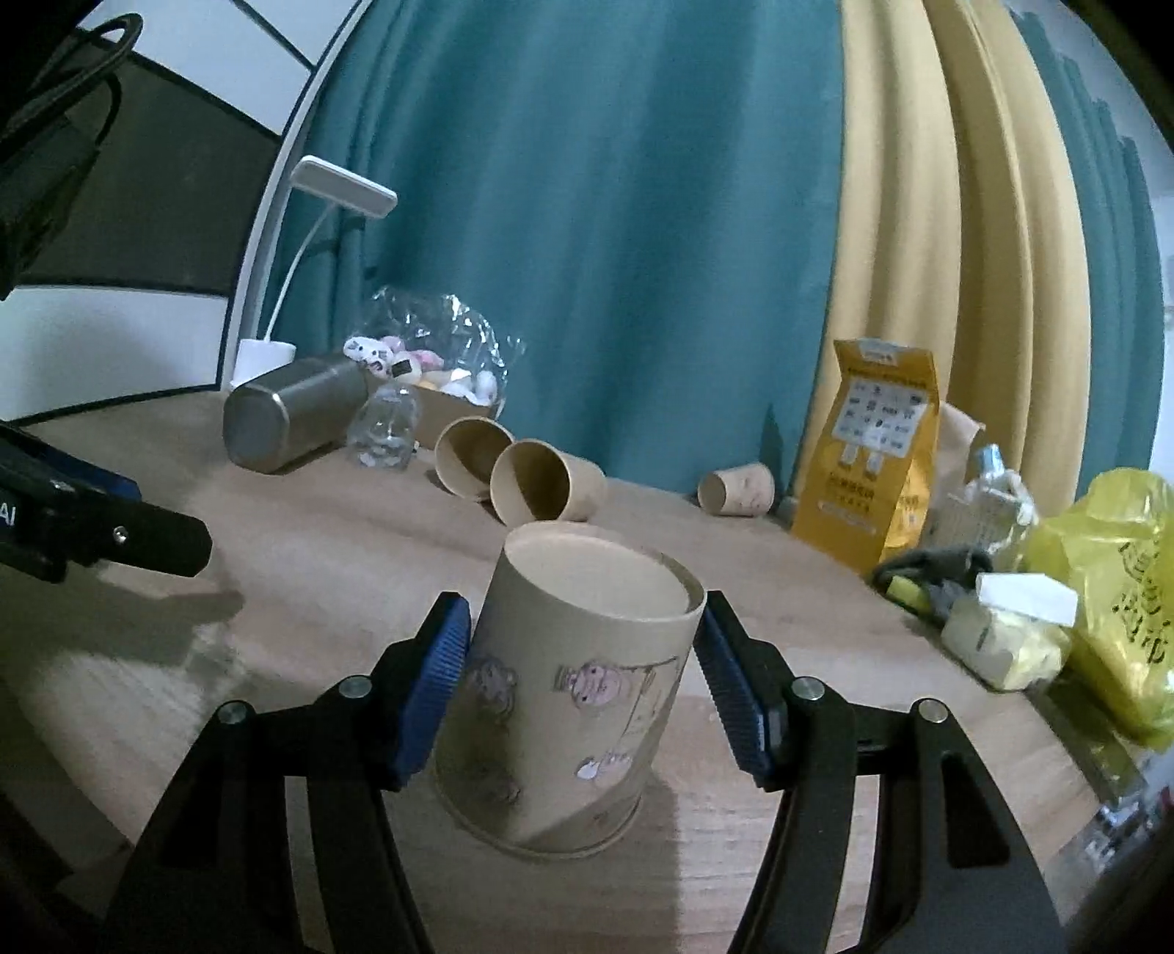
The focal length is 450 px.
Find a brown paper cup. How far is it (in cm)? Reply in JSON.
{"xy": [739, 492], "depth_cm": 54.0}
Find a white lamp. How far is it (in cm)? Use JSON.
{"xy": [315, 177], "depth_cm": 37.8}
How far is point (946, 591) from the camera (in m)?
0.311
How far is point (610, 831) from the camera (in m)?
0.105
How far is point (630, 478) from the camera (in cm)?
63.1
